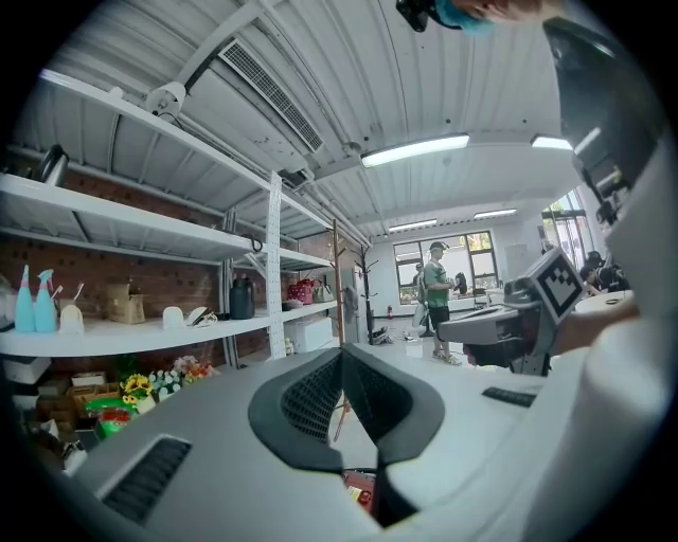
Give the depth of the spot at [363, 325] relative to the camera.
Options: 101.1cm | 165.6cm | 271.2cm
271.2cm
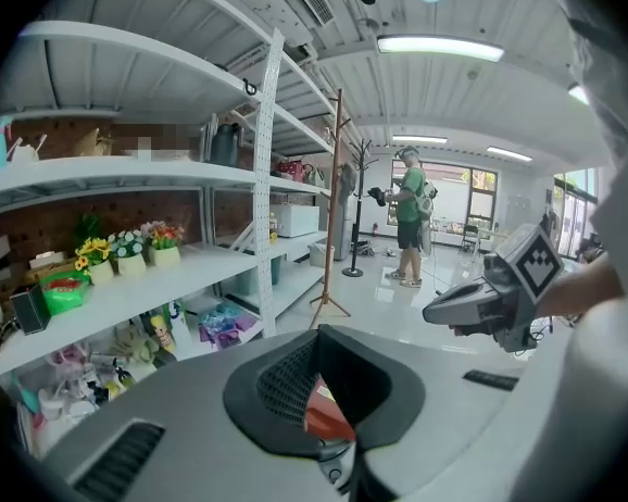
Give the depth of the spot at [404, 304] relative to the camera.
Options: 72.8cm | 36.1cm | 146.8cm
146.8cm
